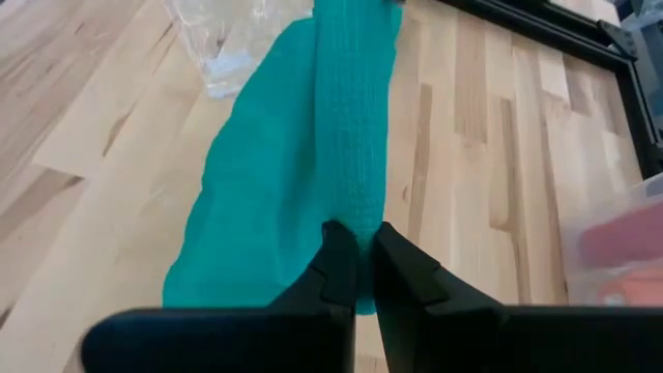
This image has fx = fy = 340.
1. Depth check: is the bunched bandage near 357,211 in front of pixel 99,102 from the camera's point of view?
Yep.
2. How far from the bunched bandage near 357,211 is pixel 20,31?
~14.3 inches.
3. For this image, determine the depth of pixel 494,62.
~17.4 inches.
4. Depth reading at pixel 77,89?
~11.0 inches.
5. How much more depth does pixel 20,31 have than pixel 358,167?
~7.3 inches.
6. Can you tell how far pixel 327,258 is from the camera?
~3.0 inches.
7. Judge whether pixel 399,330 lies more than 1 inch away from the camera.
Yep.
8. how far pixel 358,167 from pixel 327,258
~1.4 inches.
